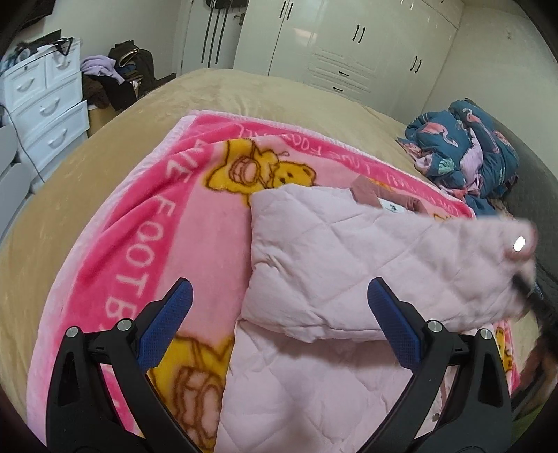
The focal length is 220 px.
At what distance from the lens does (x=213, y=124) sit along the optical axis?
484 millimetres

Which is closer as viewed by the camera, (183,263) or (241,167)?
(183,263)

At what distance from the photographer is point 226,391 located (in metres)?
0.152

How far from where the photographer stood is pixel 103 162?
33.0cm

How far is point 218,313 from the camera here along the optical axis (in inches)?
8.73

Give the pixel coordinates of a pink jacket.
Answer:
[334, 271]

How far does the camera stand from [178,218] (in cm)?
28.9

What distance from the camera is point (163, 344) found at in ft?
0.235

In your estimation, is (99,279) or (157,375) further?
(99,279)

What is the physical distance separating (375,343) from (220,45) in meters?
3.203

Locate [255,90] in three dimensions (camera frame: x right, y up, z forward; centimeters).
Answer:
(-11.0, 61.6, 86.9)

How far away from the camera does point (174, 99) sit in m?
0.607

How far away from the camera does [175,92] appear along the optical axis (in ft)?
2.176

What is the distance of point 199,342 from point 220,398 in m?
0.068

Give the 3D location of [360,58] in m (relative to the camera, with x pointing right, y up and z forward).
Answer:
(0.893, 1.793, 1.730)

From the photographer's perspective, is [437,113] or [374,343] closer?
[374,343]

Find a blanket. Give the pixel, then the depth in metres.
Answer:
(146,223), 0.265 metres

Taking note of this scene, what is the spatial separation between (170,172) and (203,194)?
7.1cm

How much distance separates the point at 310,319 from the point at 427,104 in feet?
10.119
